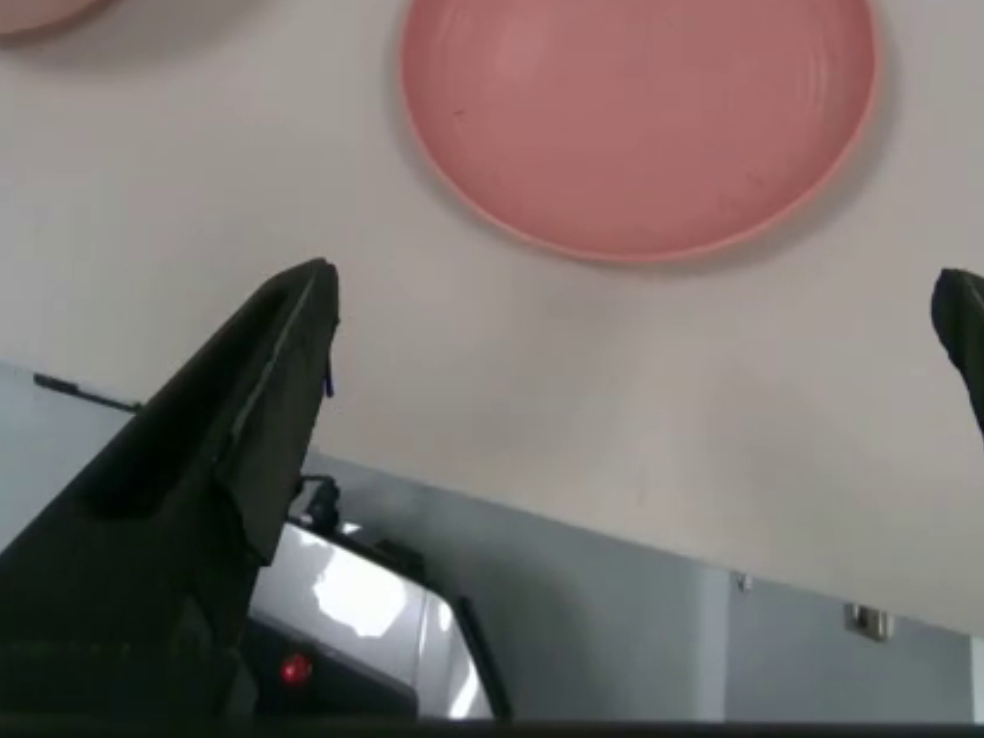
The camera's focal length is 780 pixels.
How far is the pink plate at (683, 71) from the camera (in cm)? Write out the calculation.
Actual span ~ 17.9 cm
Edges: (403, 71), (877, 71)
Span in pixels = 877 - 403 = 474 px
Distance from the camera = focal length * actual span / span in pixels = 780 * 17.9 / 474 = 29.5 cm
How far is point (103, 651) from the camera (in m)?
0.060
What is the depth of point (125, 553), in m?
0.070
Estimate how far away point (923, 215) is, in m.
0.286
